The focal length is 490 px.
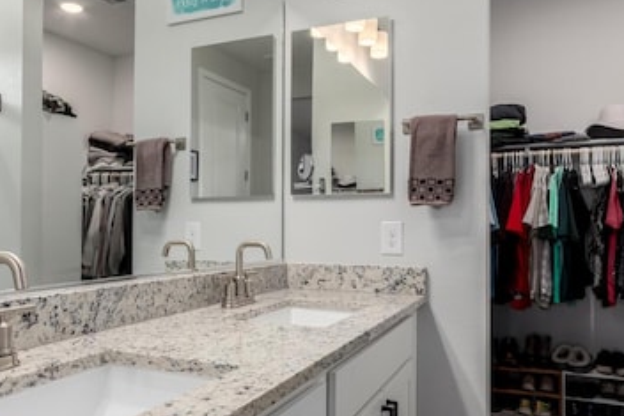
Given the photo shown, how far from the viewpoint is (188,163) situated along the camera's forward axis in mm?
1613

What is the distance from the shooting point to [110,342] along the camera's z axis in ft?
3.39

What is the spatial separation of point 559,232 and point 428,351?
1.30 m

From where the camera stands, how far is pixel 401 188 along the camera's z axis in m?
1.81

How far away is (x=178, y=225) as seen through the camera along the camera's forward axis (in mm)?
1547

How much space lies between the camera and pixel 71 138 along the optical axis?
3.89ft

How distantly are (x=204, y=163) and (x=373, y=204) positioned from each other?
64 centimetres

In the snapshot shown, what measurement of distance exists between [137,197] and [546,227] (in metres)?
2.17

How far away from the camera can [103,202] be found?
4.16 feet

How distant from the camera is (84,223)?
120 centimetres

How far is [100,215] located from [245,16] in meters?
0.99

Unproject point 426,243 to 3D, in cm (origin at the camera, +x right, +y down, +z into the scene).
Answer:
(41, 13, 176)

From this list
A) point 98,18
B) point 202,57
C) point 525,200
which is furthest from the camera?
point 525,200

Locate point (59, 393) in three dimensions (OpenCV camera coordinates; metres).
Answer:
(-0.46, 0.34, 0.87)

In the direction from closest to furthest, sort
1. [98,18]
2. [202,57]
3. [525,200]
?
[98,18] → [202,57] → [525,200]

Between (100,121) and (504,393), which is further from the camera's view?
(504,393)

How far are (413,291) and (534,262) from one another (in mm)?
1275

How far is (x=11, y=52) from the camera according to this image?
1.03 m

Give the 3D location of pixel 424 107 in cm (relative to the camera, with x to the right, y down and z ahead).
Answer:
(40, -36, 178)

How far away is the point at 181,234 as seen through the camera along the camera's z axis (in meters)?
1.55

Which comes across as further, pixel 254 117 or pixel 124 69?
pixel 254 117

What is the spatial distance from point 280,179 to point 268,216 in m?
0.17

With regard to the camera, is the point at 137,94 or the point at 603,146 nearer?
the point at 137,94
